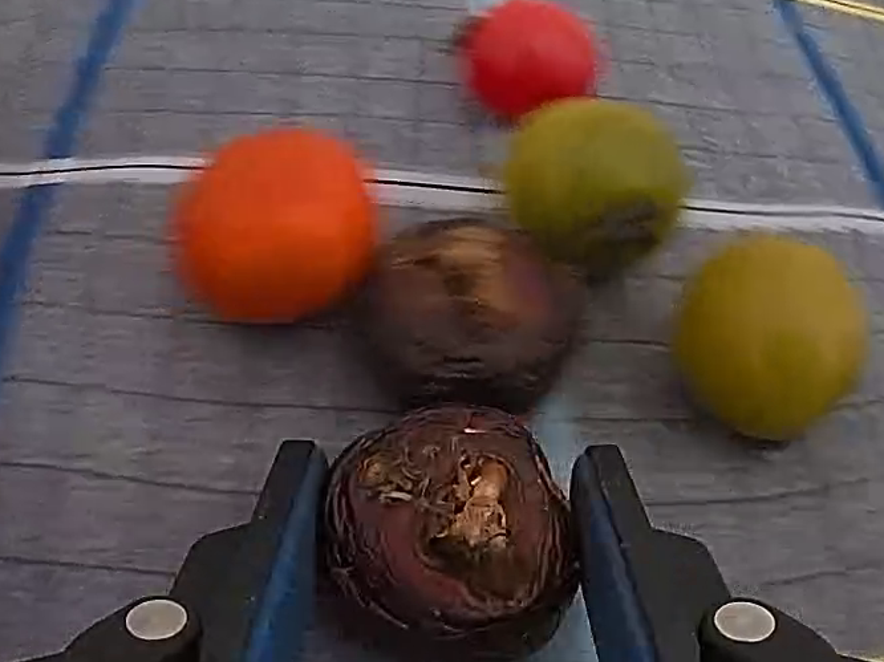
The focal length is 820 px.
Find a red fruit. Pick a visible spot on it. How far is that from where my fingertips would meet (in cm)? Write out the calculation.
Where the fingertips would meet: pixel (443, 463), depth ≈ 13.1 cm
Red fruit: pixel (526, 51), depth ≈ 17.8 cm
Forward = object depth - fingertip depth = 17.8 - 13.1 = 4.7 cm
Right of the fingertips ≈ 1.8 cm
Down from the fingertips ≈ -7.9 cm
Straight-line distance = √(forward² + right² + down²) = √(4.7² + 1.8² + (-7.9)²) = 9.4 cm
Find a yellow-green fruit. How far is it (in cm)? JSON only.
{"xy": [770, 338], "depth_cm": 12.6}
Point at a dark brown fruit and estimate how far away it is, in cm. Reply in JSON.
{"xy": [445, 543], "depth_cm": 9.5}
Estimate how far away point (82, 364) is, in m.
0.139
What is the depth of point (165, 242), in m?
0.159
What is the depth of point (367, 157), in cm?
18.2
